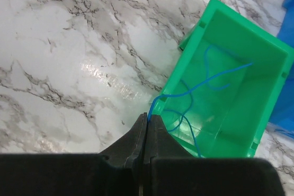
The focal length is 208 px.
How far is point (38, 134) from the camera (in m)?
0.256
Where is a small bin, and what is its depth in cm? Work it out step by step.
Location: (269, 97)
Edge pixels: (175, 65), (273, 107)
Apparent span = sqrt((273 - 175)^2 + (107 - 65)^2) = 107 px
True span ≈ 12.0 cm
Distance from the camera = focal length * true span / apparent span = 208 * 12.0 / 107 = 23.3 cm
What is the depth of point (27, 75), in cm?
25.7
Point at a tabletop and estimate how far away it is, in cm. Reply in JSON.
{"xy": [68, 44], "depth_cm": 26.8}
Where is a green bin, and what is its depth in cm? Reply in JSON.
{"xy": [279, 57], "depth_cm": 24.8}
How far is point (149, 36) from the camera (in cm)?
28.9
